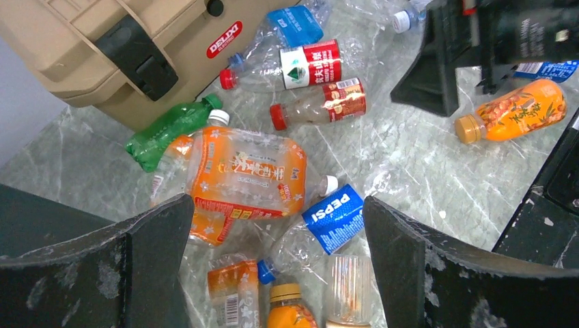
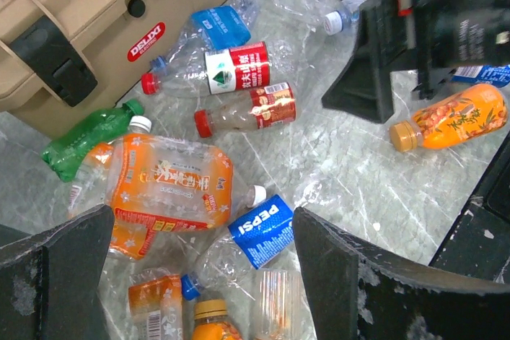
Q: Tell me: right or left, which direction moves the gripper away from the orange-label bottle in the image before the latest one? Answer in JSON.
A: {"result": "left"}
